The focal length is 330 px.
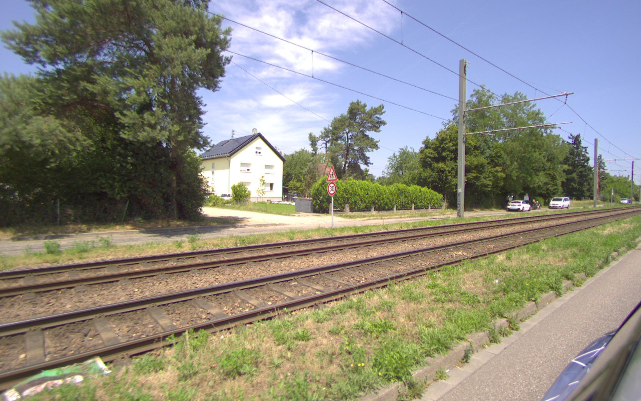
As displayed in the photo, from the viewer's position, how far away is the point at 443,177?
38493 millimetres

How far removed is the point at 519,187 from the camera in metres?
47.0

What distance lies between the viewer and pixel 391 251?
10570 millimetres

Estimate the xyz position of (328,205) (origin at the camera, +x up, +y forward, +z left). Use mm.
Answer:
(-725, 27796, -981)

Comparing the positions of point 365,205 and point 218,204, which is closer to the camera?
point 365,205

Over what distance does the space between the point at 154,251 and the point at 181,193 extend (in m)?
9.25

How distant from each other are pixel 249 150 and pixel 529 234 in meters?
43.3

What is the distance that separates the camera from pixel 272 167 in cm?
5601

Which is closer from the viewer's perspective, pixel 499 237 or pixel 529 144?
pixel 499 237

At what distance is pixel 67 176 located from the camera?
50.0 feet

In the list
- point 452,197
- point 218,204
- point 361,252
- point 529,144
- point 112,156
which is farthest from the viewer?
point 529,144

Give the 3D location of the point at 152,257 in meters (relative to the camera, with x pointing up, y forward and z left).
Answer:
(-1.52, 8.55, 4.21)

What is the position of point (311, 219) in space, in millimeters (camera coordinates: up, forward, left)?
(-1536, 23727, 314)

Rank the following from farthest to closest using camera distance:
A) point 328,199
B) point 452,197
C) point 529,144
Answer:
1. point 529,144
2. point 452,197
3. point 328,199

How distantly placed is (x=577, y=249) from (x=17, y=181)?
65.3 ft

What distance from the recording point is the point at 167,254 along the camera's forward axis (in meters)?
9.48

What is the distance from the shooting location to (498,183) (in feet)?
149

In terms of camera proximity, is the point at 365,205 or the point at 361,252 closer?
the point at 361,252

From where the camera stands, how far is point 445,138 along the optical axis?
3973 centimetres

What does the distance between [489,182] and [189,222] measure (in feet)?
114

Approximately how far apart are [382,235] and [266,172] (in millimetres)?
42178

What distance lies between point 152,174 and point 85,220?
353cm

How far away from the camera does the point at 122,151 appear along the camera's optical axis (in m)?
15.6
